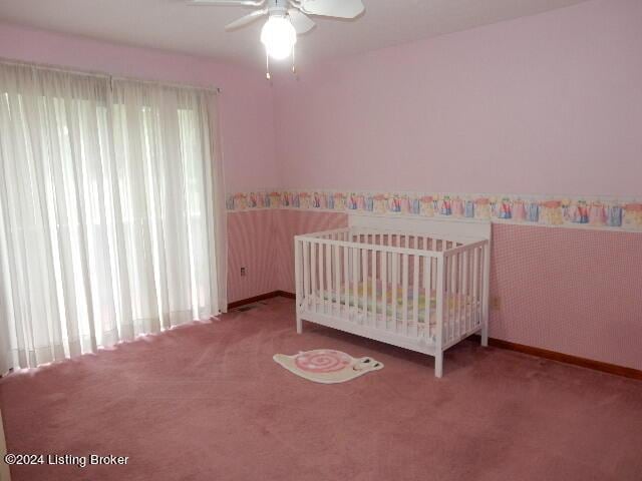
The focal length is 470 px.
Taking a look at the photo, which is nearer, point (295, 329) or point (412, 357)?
point (412, 357)

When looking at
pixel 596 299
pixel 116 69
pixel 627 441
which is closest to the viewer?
pixel 627 441

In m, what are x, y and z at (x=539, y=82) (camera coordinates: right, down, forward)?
(1.45, -1.05, 3.12)

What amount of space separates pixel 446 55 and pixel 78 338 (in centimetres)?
348

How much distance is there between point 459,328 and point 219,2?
2.48m

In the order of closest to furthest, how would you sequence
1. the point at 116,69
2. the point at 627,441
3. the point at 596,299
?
the point at 627,441, the point at 596,299, the point at 116,69

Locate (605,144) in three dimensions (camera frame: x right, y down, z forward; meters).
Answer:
(1.76, -0.59, 2.91)

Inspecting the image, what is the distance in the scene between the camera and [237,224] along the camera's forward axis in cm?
465

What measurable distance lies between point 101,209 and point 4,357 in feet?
3.91

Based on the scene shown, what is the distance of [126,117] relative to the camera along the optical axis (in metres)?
3.64

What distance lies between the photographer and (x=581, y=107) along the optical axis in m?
2.98

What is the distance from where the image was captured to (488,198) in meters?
3.46

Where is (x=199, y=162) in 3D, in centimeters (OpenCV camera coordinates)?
(-108, -69, 416)

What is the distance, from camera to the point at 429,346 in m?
3.10

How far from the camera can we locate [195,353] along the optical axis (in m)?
3.54

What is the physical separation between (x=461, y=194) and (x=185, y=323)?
8.56 feet

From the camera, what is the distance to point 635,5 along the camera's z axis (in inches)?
107

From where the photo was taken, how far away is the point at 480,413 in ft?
8.52

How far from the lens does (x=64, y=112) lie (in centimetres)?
332

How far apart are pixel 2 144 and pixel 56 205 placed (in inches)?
19.7

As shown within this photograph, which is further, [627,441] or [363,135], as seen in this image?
[363,135]

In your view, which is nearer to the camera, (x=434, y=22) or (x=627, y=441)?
(x=627, y=441)

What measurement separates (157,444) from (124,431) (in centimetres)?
25
